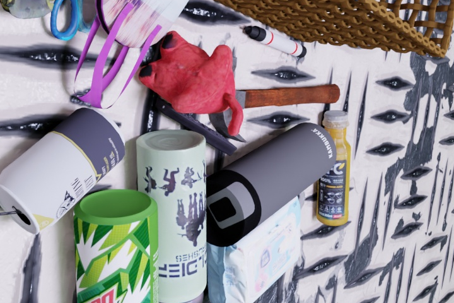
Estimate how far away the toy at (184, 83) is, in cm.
62.8
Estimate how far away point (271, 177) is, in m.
0.719
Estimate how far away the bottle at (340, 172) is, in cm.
94.7
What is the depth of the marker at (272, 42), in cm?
79.4
